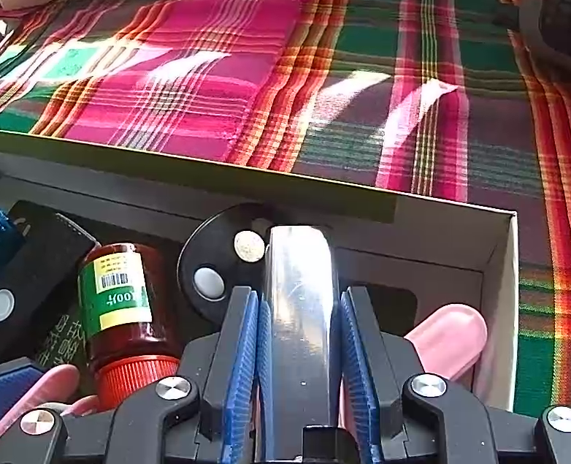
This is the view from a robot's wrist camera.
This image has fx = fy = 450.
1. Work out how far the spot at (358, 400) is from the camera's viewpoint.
3 inches
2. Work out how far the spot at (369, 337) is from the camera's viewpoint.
4 inches
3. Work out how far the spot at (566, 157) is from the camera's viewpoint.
7 inches
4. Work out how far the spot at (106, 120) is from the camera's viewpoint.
9 inches
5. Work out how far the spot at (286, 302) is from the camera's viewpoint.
5 inches
